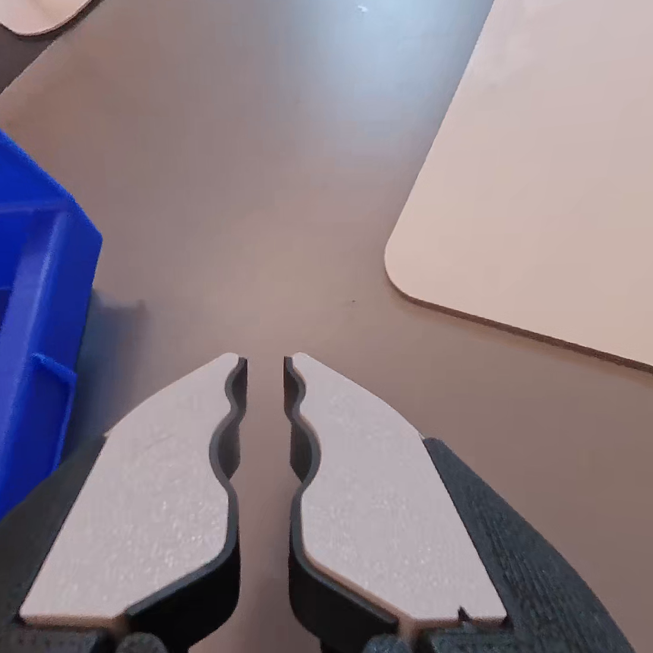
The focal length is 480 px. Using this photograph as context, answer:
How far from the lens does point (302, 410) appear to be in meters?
0.101

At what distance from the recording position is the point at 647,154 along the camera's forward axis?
216 millimetres

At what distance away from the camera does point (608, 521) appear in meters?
0.159

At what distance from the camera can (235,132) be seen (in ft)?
0.813

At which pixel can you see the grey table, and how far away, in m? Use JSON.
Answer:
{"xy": [252, 168], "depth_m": 0.238}

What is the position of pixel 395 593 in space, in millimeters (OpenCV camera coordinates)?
(9, 38, 64)

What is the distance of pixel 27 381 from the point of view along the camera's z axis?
0.477ft

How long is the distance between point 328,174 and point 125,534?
193mm

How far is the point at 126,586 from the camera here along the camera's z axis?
0.195 feet

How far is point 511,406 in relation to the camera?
0.178m

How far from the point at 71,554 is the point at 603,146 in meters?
0.237

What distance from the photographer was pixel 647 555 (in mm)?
154

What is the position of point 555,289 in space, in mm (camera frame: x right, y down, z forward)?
(83, -11, 195)
